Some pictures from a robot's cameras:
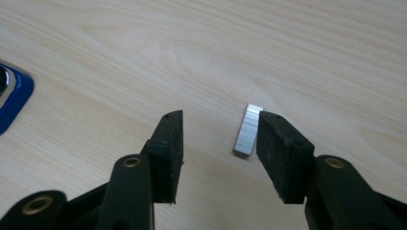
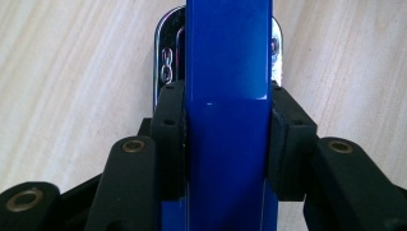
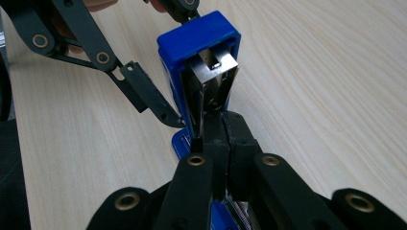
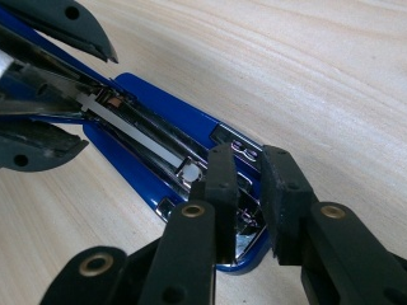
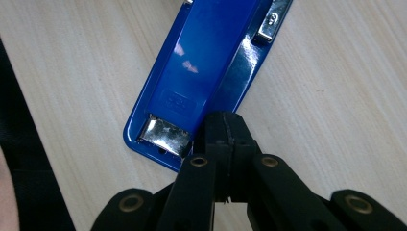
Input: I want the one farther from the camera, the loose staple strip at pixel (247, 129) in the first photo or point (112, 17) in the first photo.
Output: point (112, 17) in the first photo
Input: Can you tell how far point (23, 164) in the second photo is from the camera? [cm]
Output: 15.2
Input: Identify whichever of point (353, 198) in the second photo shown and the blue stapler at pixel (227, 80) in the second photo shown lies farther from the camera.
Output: blue stapler at pixel (227, 80) in the second photo shown
